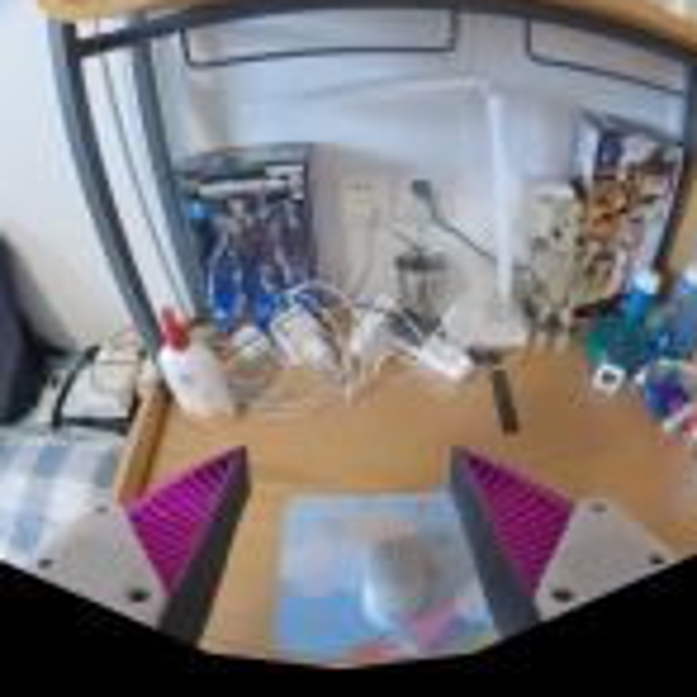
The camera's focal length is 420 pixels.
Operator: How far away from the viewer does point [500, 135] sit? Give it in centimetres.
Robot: About 47.1 centimetres.
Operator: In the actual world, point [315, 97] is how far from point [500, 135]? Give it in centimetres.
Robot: About 24.9 centimetres.
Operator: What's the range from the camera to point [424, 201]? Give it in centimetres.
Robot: About 60.1 centimetres.
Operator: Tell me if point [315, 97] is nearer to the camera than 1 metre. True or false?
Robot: True.
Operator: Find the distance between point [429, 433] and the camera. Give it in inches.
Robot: About 22.0 inches.
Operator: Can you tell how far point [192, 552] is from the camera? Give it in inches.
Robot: About 3.5 inches.
